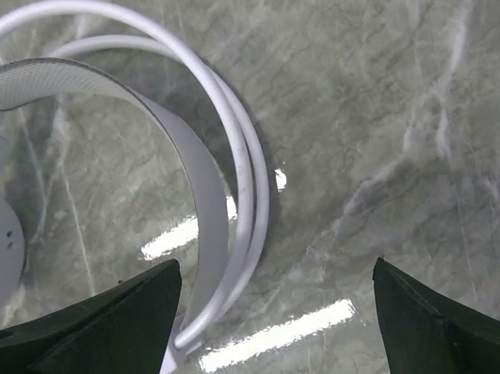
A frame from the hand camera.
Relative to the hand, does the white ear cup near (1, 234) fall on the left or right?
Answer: Left
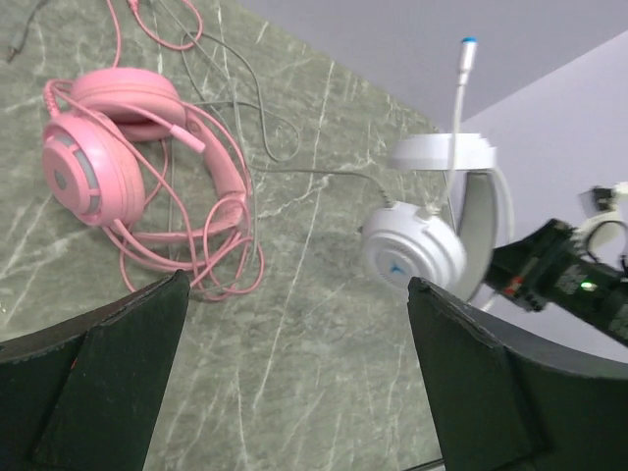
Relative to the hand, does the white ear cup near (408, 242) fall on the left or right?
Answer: Right
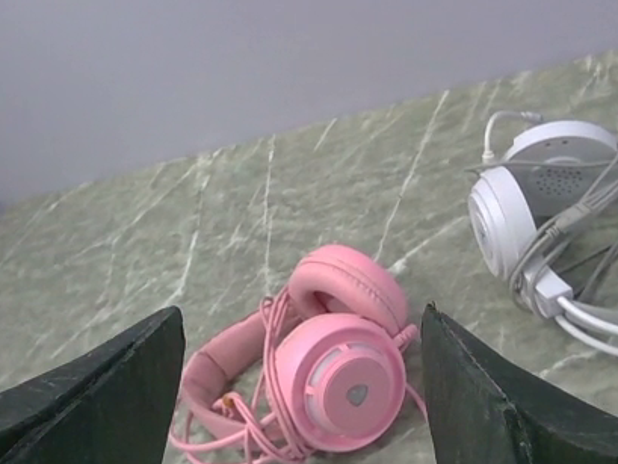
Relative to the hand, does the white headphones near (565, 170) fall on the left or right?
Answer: Right
